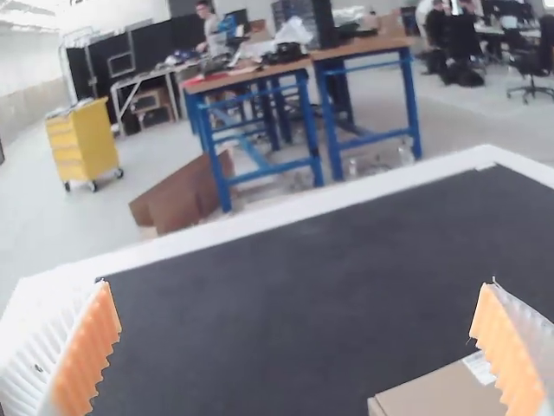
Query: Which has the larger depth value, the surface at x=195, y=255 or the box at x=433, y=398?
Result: surface at x=195, y=255
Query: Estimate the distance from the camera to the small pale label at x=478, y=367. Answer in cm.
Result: 40
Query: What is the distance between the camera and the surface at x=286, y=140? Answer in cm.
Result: 486
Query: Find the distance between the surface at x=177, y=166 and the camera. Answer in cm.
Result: 495
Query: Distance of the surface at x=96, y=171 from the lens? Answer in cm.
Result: 490
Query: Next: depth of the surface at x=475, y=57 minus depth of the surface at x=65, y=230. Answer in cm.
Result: 245
